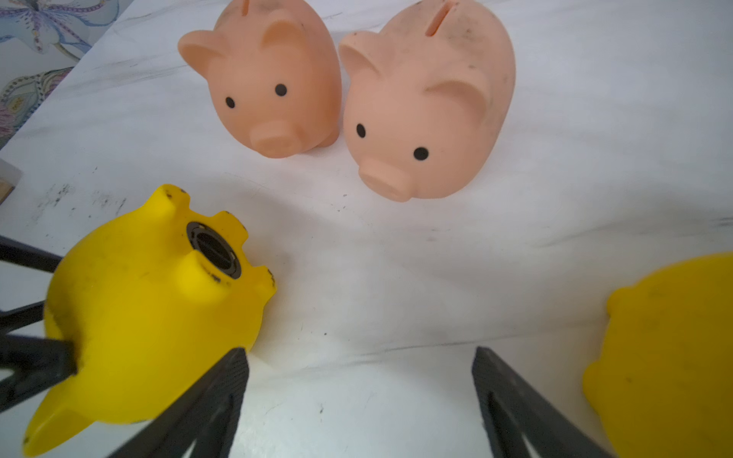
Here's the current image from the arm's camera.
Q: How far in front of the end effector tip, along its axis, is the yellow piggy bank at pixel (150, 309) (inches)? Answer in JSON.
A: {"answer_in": 1.0}
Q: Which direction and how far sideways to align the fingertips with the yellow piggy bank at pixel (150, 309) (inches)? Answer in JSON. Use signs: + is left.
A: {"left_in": 3.8}
